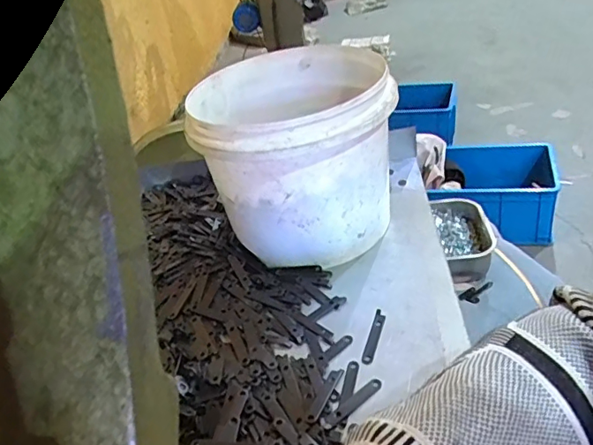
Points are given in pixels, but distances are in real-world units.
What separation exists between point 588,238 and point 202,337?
1.577 metres

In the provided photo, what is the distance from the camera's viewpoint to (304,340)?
0.423 metres

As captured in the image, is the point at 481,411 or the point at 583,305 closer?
the point at 481,411

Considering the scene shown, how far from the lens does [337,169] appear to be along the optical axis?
437 mm

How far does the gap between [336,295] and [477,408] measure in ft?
0.718

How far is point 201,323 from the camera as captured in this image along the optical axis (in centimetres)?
44.5

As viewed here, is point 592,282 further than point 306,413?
Yes

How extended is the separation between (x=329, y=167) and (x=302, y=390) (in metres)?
0.176

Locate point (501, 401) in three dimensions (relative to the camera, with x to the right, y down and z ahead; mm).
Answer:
(98, 85, 252)

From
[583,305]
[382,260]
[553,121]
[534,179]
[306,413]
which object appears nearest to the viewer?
[583,305]

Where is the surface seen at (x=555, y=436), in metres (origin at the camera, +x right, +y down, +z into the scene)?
(0.121, 0.100, 0.246)

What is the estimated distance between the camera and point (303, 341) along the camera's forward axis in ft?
1.386

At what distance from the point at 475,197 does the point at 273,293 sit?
1.346 metres

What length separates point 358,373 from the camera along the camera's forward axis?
389mm

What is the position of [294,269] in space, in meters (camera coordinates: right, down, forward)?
(-0.002, 0.044, 0.492)

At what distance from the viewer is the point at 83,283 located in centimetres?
9.7

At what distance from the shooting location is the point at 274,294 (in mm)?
470

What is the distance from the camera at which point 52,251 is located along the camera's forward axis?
0.098 meters

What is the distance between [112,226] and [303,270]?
39.8 centimetres

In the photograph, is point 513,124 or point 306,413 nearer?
point 306,413

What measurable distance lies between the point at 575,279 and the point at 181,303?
1.470m

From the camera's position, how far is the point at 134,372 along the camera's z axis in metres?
0.097

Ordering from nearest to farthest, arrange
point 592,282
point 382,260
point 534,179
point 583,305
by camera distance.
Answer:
1. point 583,305
2. point 382,260
3. point 592,282
4. point 534,179
